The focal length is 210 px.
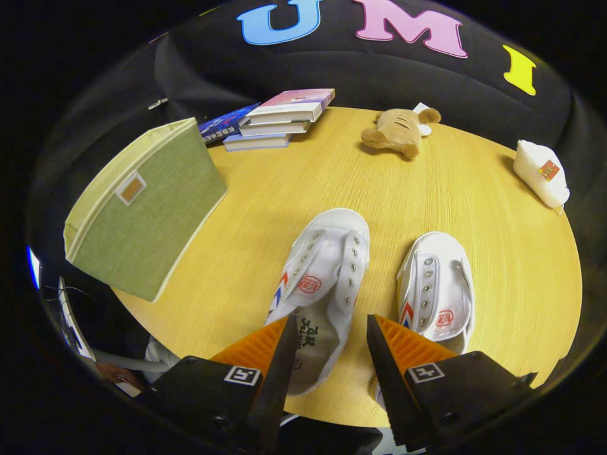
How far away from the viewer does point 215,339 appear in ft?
0.70

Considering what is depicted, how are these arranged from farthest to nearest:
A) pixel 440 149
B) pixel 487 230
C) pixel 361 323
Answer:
1. pixel 440 149
2. pixel 487 230
3. pixel 361 323

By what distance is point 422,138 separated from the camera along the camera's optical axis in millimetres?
407

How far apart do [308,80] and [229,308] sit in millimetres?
778

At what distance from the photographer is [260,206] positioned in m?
0.34

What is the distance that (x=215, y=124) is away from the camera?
1.586ft

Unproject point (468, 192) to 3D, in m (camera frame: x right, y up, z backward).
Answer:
(0.292, 0.078, -0.283)

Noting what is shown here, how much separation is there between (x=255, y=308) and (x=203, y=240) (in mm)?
160

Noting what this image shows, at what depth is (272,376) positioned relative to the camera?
0.07m

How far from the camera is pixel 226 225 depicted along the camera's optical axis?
324mm

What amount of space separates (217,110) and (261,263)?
36.49 inches

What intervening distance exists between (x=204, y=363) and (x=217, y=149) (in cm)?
56.5

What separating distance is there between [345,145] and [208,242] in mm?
352

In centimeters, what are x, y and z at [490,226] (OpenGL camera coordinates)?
(29.7, 0.6, -23.3)

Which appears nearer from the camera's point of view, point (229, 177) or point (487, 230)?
point (487, 230)

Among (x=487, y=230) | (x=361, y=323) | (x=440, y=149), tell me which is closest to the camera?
(x=361, y=323)

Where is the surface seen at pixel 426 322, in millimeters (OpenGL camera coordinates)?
(104, -95, -139)

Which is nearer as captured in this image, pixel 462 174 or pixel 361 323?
pixel 361 323

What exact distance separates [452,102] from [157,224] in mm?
833

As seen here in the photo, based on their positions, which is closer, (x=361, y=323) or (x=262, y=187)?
(x=361, y=323)

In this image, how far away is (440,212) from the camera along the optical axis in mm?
268

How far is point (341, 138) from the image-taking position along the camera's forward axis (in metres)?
0.44

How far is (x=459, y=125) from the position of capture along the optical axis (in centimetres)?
47.4
